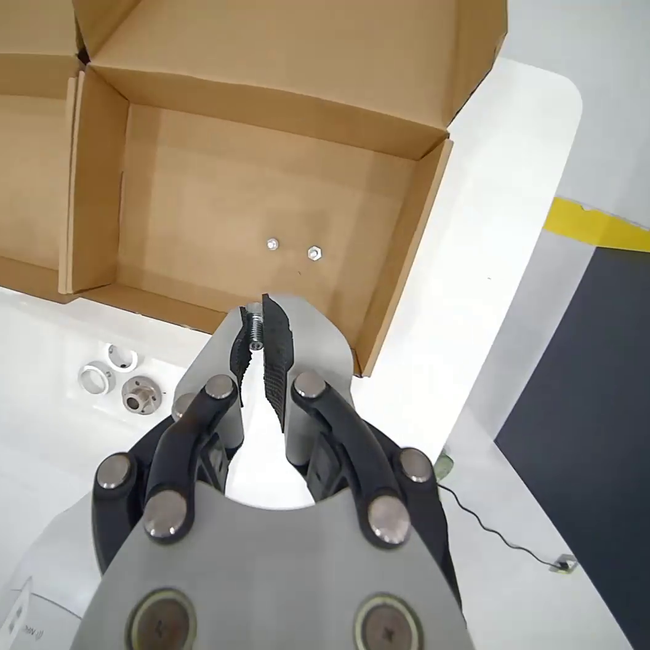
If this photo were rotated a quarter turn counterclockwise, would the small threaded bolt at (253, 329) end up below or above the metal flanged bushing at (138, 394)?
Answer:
above
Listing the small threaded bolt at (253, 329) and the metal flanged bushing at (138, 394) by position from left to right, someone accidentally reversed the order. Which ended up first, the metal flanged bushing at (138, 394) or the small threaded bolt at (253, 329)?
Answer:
the small threaded bolt
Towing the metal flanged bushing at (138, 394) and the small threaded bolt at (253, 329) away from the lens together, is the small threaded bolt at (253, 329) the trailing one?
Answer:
yes
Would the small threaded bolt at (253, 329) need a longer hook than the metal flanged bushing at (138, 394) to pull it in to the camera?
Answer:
no
